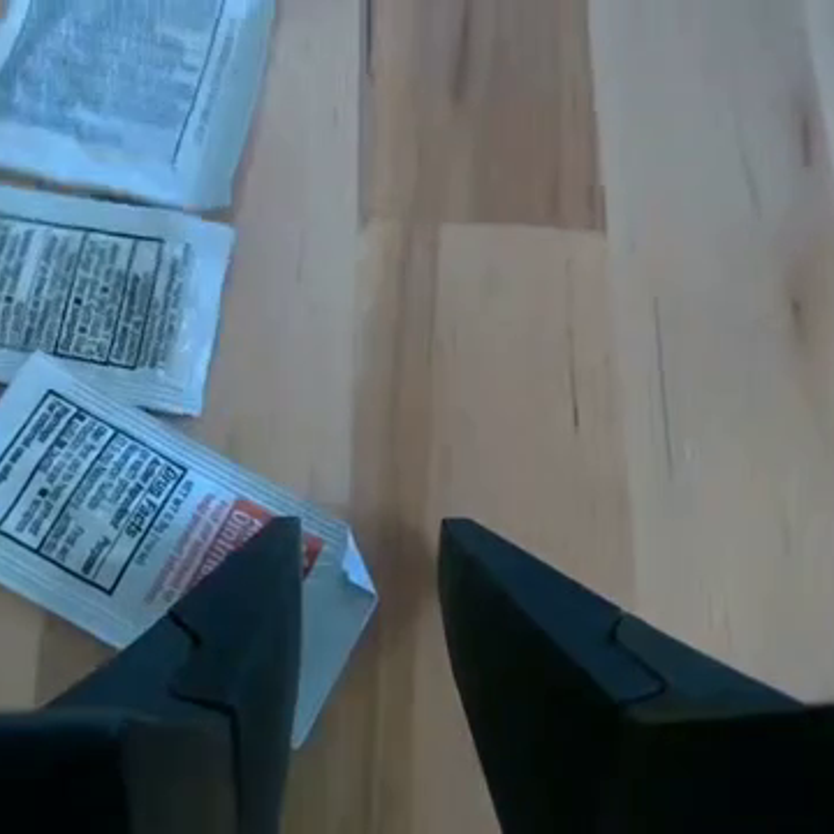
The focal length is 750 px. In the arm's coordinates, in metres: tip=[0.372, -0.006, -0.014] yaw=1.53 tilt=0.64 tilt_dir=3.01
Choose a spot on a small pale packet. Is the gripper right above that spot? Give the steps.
Small pale packet: at (96, 510)
Going straight down, the gripper lands at: (380, 543)
Gap right in the image ≈ -0.041 m
Gap up in the image ≈ 0.003 m
Image right, in the arm's axes = (cos(yaw), sin(yaw)) = (cos(1.53), sin(1.53)) = (0.041, 0.999)
Image up, in the arm's axes = (-sin(yaw), cos(yaw)) = (-0.999, 0.041)
Move = gap right * image right + gap up * image up = -0.041 * (0.041, 0.999) + 0.003 * (-0.999, 0.041) = (-0.005, -0.041) m
Target = tip + move = (0.372, -0.006) + (-0.005, -0.041) = (0.367, -0.047) m
Distance to move = sqrt((-0.005)^2 + (-0.041)^2) = 0.041 m
Lined up (within 0.02 m)? 0.041 >= 0.02, so no
